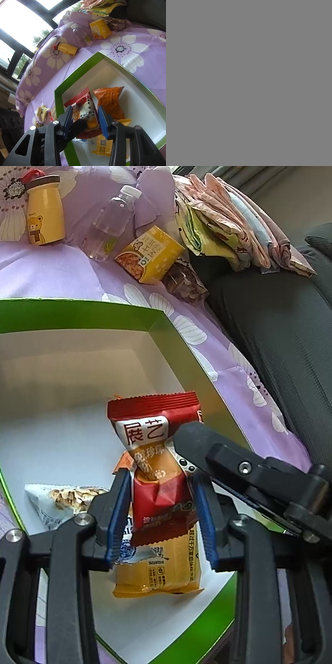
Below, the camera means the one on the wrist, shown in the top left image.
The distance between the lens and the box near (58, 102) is 0.238 meters.
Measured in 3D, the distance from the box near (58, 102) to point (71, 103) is 0.114 meters.
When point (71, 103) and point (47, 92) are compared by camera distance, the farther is point (47, 92).
